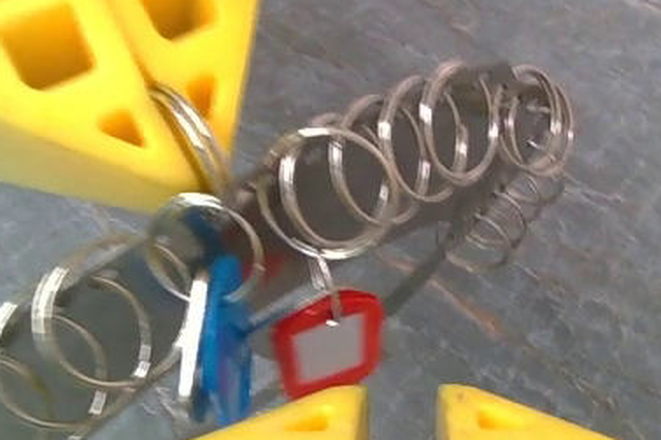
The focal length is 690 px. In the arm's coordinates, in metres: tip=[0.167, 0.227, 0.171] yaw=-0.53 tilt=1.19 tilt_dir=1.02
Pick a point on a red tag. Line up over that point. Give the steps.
Red tag: at (326, 344)
Where the gripper would land: below the image
Gap right in the image ≈ -0.014 m
Gap up in the image ≈ 0.026 m
Image right, in the arm's axes = (cos(yaw), sin(yaw)) = (cos(-0.53), sin(-0.53)) = (0.863, -0.506)
Image up, in the arm's axes = (-sin(yaw), cos(yaw)) = (0.506, 0.863)
Move = gap right · image right + gap up · image up = -0.014 · (0.863, -0.506) + 0.026 · (0.506, 0.863) = (0.001, 0.030) m
Target = tip + move = (0.167, 0.227) + (0.001, 0.030) = (0.168, 0.257) m
Length of the move = √(0.001² + 0.030²) = 0.030 m
Lined up before the move (within 0.02 m)? 0.030 ≥ 0.02, so no
